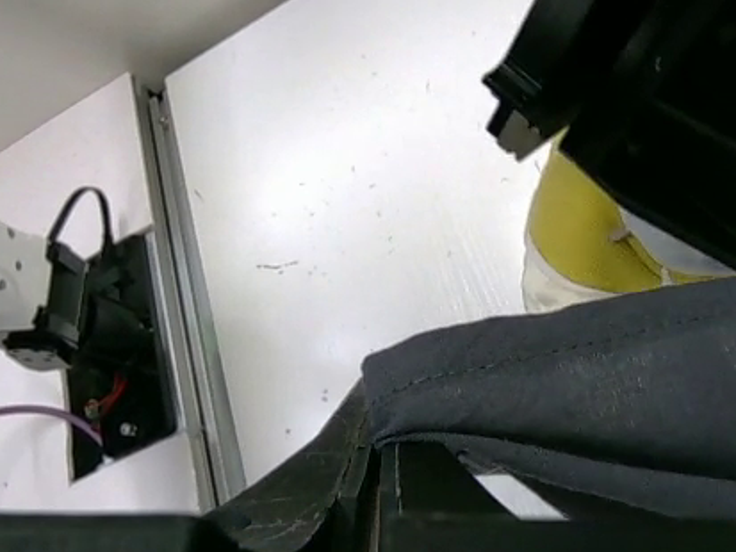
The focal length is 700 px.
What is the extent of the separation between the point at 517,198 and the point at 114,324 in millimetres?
339

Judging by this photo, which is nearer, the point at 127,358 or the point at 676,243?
the point at 676,243

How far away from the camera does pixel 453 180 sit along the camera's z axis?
0.545 meters

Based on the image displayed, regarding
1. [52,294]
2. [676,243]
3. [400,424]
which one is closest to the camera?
[400,424]

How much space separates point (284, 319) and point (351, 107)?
7.63 inches

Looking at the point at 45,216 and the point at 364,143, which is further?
the point at 45,216

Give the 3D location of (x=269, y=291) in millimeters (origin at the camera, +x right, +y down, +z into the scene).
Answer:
(-81, 13, 591)

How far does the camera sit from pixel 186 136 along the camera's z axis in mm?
698

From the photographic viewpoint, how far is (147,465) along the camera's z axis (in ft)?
1.914

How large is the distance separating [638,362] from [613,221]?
6.42 inches

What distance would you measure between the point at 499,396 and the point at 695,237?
0.068 metres

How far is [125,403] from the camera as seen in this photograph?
1.988 ft

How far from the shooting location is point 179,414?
1.895 ft

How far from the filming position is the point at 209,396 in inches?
22.82

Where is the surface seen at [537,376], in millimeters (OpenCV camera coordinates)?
(28, 17, 113)

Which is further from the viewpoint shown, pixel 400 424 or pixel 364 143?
pixel 364 143

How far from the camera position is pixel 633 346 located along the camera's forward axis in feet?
0.375

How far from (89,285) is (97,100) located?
28.1 centimetres

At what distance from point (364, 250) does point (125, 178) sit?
0.931ft

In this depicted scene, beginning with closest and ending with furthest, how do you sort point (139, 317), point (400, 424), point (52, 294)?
1. point (400, 424)
2. point (52, 294)
3. point (139, 317)

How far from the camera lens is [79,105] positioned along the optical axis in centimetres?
77.3

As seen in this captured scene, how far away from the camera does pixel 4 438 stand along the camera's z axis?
67.0 cm

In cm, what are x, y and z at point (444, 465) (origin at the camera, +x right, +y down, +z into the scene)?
(1.0, 2.6, 9.3)
